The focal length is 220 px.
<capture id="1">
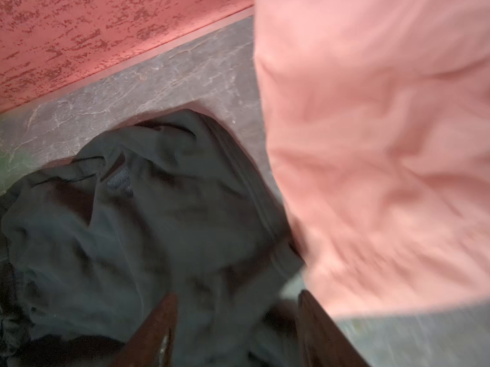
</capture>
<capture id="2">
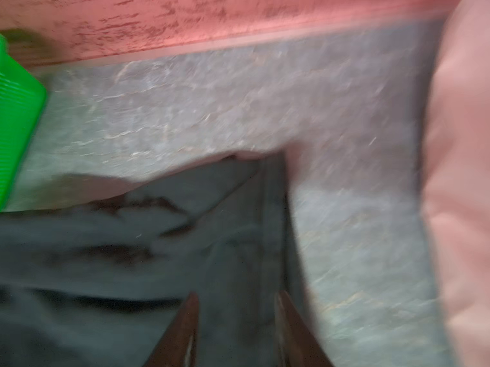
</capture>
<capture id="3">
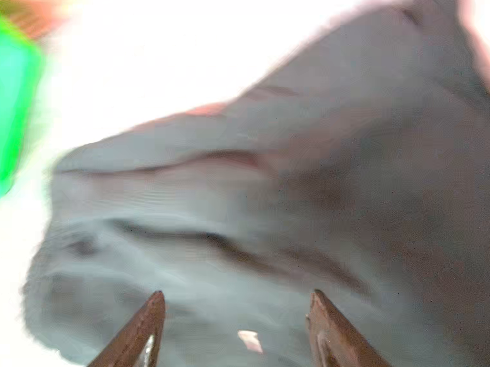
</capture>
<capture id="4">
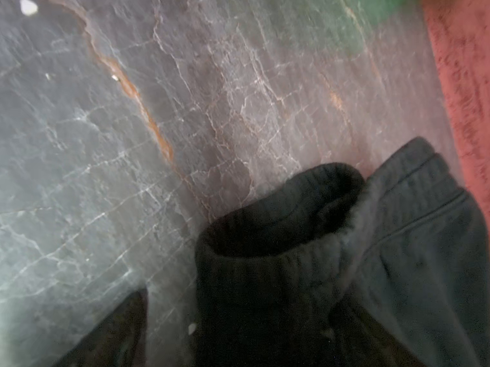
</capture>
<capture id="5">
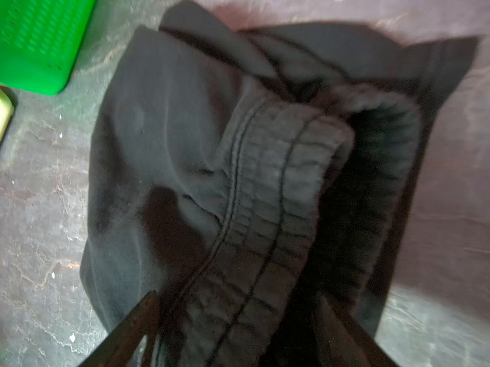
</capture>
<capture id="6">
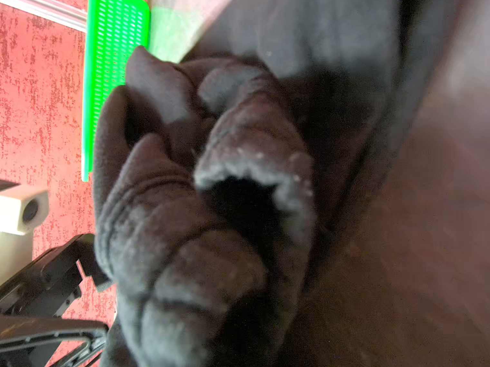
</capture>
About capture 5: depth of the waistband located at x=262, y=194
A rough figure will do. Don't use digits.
Nine centimetres.

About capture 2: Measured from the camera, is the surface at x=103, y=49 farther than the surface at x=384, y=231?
Yes.

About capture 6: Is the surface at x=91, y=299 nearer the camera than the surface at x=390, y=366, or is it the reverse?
The surface at x=390, y=366.

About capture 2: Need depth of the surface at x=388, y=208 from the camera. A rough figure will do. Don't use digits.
Twenty-two centimetres.

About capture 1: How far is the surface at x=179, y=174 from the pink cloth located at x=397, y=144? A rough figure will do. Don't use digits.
Twenty-three centimetres.

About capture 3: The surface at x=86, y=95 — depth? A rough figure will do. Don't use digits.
Thirty-five centimetres.

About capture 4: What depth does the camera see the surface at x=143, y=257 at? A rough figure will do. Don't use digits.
Ten centimetres.

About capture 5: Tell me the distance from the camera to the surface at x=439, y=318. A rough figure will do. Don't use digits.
Thirteen centimetres.

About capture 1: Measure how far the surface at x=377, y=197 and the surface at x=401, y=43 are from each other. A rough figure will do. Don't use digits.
Fourteen centimetres.

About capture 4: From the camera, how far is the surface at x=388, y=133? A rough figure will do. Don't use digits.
Twenty-six centimetres.

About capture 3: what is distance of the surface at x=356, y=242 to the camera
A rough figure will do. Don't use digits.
Seventeen centimetres.

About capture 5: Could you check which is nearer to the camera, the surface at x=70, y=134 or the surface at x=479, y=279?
The surface at x=479, y=279.

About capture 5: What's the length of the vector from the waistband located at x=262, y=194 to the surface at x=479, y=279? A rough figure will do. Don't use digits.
Fourteen centimetres.

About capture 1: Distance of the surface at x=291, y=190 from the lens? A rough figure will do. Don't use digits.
Twenty-two centimetres.

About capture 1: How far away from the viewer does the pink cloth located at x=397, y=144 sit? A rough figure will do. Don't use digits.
Nineteen centimetres.

